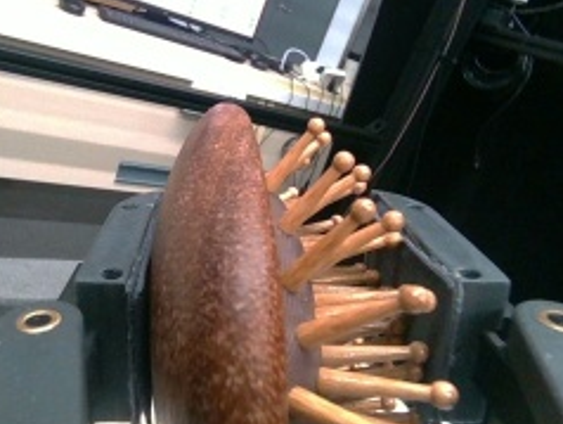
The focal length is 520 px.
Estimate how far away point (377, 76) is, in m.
1.248
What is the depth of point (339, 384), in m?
0.084
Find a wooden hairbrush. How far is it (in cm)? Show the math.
Pixel: (311, 356)
Opposite edges: (150, 297), (429, 293)
Size in the image = √((429 − 150)² + (297 − 293)²) = 279 px
Physical size ≈ 4.4 cm
Depth = focal length × physical size ÷ size in the image = 520 × 4.4 ÷ 279 = 8.2 cm
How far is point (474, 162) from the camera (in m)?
1.325
